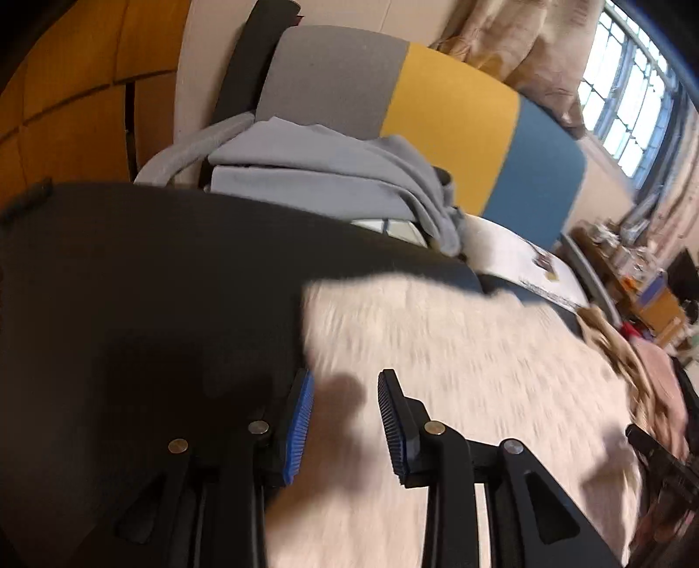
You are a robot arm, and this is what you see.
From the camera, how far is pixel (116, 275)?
Approx. 17.5 centimetres.
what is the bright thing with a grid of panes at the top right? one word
window
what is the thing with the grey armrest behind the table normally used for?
it's normally used for sitting on.
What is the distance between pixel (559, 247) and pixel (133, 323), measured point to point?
Approx. 118.4 centimetres.
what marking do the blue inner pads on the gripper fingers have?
they have fine parallel ridges running across them.
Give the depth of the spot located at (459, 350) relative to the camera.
Approx. 19.0 centimetres.
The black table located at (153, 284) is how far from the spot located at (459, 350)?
Approx. 25.3 centimetres.
